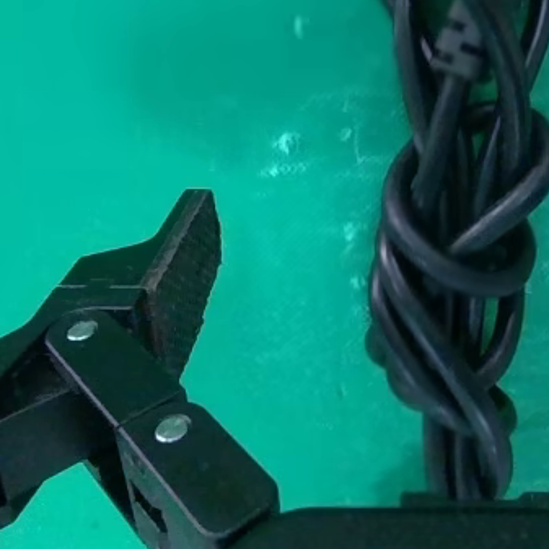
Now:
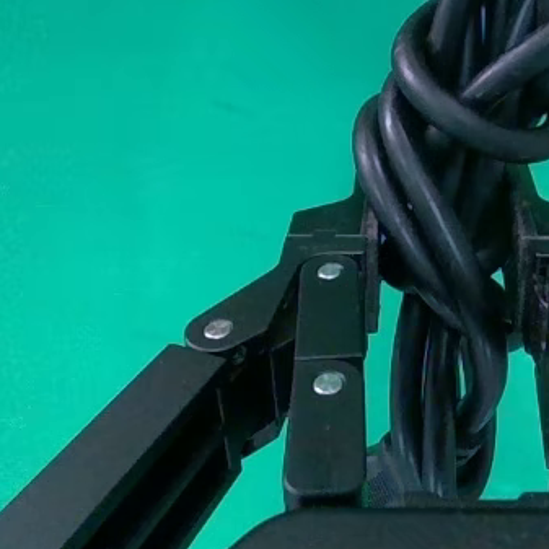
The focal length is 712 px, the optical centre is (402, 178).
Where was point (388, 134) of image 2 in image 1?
moved
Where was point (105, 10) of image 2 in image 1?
out of view
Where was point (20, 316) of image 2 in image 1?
out of view
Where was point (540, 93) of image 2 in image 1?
on the gripper
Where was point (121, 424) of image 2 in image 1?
on the gripper
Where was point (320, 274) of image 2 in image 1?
on the gripper
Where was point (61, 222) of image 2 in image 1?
out of view
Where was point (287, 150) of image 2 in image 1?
out of view
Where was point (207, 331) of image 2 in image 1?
on the gripper
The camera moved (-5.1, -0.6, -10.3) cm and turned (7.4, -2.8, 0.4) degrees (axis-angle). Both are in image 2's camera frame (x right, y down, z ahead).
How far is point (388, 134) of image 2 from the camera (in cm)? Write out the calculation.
Same point in image 1: it moved, so can't triangulate
Estimated depth ≈ 13.6 cm
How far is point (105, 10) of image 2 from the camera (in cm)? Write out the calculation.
Same point in image 1: out of view, so can't triangulate
Estimated depth ≈ 29.8 cm
